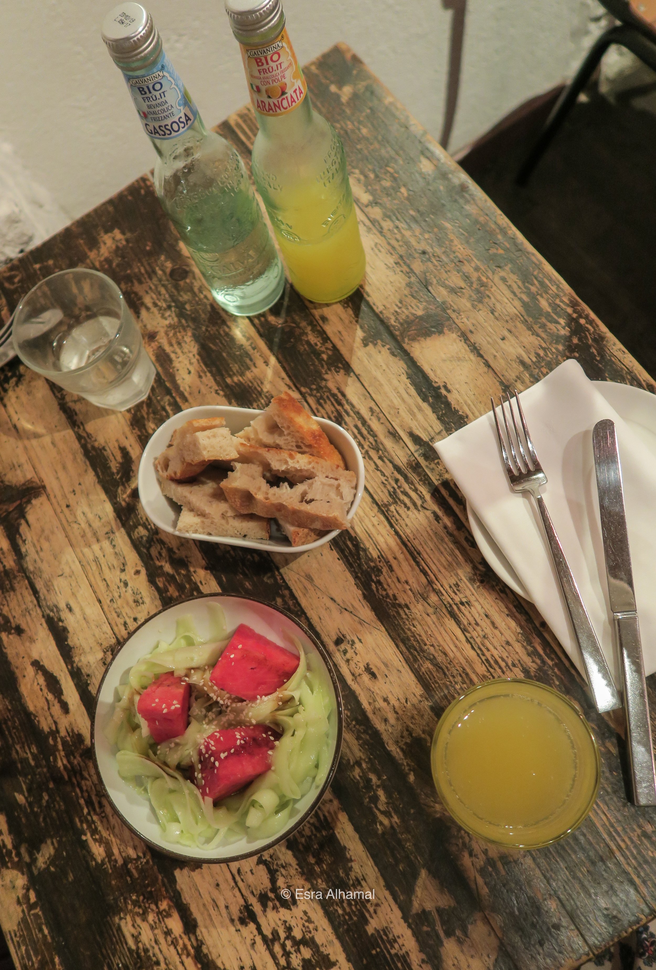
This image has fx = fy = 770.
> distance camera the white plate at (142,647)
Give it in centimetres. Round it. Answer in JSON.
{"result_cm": 44}
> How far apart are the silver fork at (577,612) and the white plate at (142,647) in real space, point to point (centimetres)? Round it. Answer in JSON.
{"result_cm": 25}
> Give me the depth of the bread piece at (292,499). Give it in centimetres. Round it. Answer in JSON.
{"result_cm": 43}
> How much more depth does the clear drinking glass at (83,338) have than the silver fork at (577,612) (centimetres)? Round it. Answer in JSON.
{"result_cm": 11}
